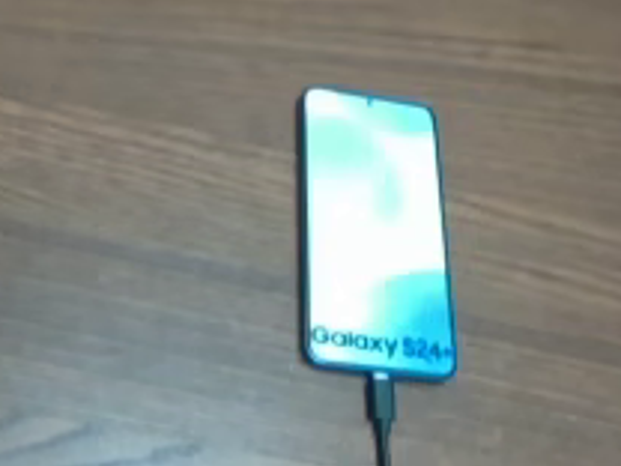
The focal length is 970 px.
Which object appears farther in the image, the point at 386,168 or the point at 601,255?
the point at 601,255

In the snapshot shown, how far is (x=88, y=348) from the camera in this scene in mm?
426

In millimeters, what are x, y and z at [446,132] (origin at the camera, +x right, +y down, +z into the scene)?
(71, -54, 564)

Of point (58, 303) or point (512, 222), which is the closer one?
point (58, 303)

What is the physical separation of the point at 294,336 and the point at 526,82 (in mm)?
230

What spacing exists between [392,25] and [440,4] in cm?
3.9

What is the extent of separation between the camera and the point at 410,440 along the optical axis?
46.6cm

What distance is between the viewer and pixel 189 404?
0.432 meters

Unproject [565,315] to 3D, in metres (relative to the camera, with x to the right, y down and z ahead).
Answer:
(0.127, 0.043, 0.534)

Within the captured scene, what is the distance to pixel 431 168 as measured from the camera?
0.537 meters

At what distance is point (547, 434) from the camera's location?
0.495 meters

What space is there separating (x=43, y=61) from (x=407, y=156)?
197 mm

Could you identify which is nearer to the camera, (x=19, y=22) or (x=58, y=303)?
(x=58, y=303)

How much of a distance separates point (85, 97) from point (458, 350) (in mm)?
225

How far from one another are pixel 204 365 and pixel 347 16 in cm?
23.8

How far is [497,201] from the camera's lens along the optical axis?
1.815 feet

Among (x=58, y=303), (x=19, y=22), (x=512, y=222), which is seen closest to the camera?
(x=58, y=303)

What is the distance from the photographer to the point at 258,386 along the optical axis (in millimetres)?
449

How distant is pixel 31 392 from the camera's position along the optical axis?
0.407 m

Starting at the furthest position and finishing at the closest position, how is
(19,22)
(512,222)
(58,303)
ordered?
(512,222) → (19,22) → (58,303)

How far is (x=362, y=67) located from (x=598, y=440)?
230 mm

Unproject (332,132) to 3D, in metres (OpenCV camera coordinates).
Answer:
(0.009, -0.052, 0.525)

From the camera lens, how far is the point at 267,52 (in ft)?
1.791
